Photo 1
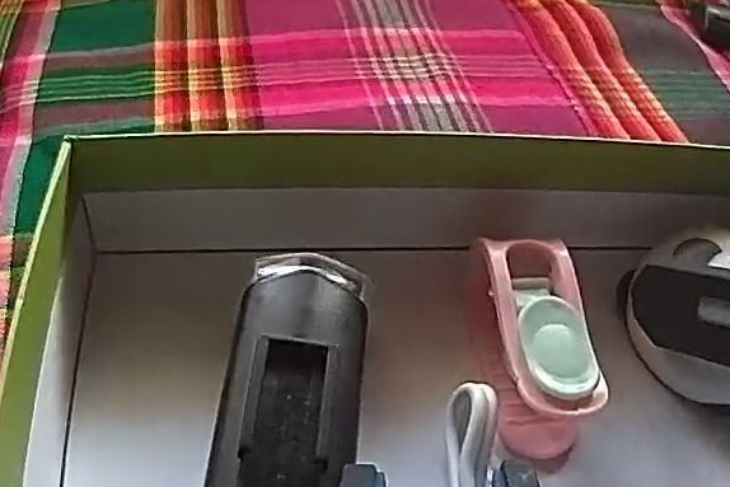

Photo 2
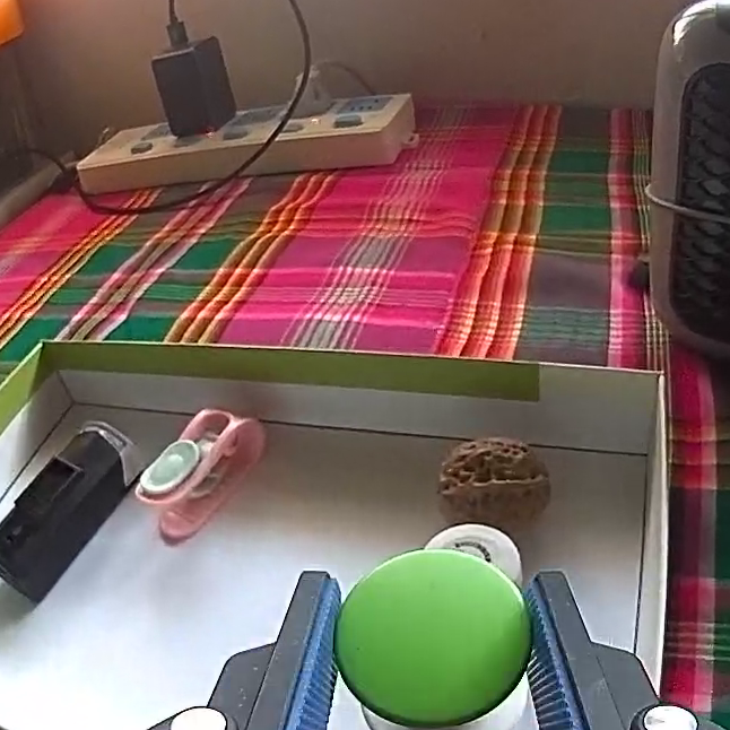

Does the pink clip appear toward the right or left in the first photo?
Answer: right
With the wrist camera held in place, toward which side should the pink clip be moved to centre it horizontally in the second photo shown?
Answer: right
